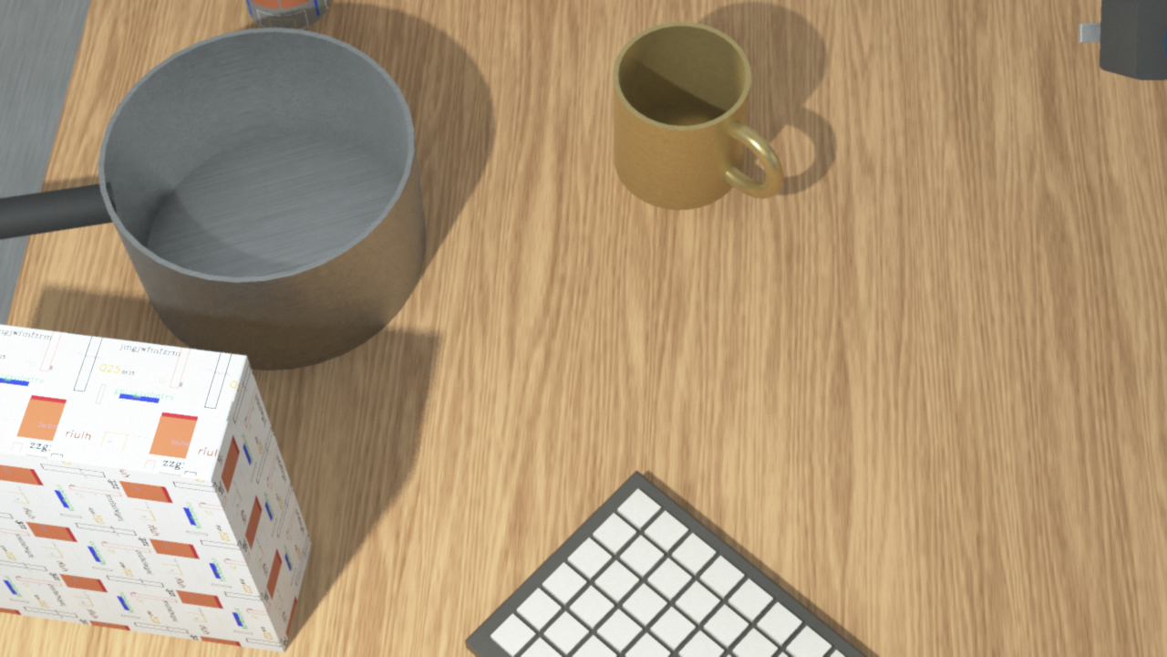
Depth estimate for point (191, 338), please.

It's roughly 103.3 cm from the lens.

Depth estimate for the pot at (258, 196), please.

It's roughly 109.6 cm from the lens.

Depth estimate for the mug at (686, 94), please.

It's roughly 111.6 cm from the lens.

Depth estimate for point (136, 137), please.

It's roughly 104.2 cm from the lens.

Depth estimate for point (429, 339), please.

It's roughly 104.7 cm from the lens.

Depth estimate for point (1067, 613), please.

It's roughly 95.4 cm from the lens.

